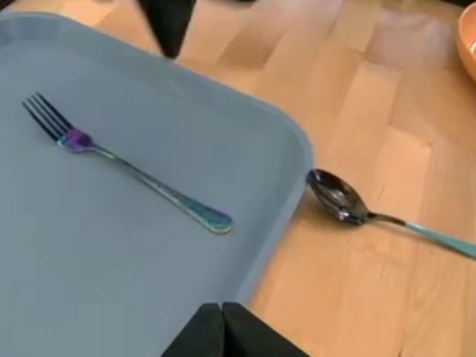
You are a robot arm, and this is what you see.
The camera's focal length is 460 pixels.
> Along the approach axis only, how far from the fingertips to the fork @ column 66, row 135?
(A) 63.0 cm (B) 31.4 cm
B
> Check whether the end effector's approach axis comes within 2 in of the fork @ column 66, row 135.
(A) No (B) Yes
A
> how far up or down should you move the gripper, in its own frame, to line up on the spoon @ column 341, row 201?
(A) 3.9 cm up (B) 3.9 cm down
B
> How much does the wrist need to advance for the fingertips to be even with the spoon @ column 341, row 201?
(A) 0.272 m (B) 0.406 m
A
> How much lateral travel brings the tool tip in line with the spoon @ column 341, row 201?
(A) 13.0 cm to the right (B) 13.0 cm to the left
A
